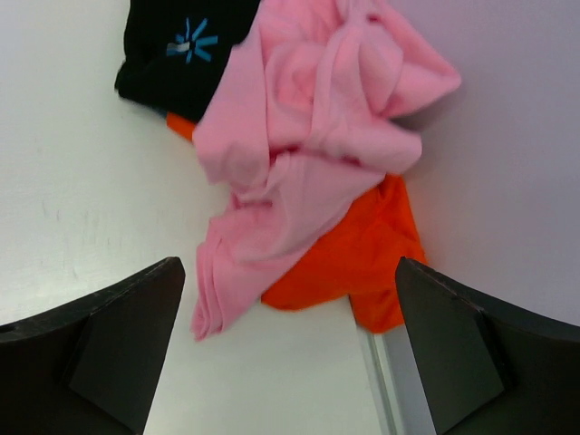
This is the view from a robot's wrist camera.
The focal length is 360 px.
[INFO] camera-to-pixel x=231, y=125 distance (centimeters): 23.5
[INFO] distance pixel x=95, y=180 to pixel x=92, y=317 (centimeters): 29.2
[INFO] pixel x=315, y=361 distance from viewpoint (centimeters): 36.9
